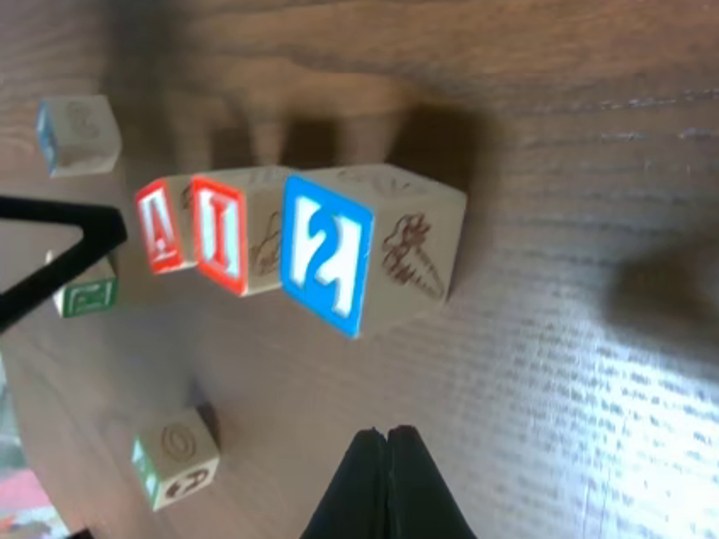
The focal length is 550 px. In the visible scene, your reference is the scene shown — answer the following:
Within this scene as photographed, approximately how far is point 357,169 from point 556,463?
0.265 feet

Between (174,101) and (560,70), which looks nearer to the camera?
(560,70)

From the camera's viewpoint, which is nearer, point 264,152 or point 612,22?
point 612,22

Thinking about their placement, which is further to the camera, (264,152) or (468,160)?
(264,152)

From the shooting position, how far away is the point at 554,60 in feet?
0.337

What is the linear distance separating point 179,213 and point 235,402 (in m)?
0.098

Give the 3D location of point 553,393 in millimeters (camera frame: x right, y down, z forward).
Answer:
(42, 27, 118)

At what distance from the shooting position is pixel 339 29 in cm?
14.6

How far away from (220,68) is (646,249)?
15.6cm

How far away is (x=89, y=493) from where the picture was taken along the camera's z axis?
0.537m

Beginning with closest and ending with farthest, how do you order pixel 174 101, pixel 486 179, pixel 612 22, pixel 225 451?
1. pixel 612 22
2. pixel 486 179
3. pixel 174 101
4. pixel 225 451

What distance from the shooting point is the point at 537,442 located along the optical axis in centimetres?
12.3

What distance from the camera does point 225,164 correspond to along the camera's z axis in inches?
8.14

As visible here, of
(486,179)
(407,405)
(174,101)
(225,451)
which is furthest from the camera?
(225,451)

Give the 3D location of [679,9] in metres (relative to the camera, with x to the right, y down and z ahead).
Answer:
(0.051, -0.042, 0.085)

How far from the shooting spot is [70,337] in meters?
0.458

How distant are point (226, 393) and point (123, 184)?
0.128 metres

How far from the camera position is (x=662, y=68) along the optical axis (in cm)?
8.9

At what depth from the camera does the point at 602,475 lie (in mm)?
112

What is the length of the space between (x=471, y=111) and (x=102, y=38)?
23.1 cm

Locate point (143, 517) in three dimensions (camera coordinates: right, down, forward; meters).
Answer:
(-0.154, 0.178, 0.400)

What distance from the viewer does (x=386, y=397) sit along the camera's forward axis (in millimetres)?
161

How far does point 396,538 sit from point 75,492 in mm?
645
